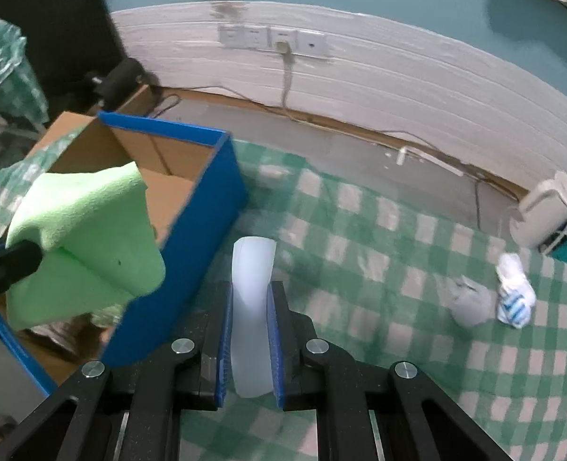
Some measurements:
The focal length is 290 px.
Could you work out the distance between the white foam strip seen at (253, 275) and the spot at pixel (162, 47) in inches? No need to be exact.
about 43 in

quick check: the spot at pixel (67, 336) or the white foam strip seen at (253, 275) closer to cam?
the white foam strip seen at (253, 275)

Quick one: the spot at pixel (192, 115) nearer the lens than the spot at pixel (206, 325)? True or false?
false

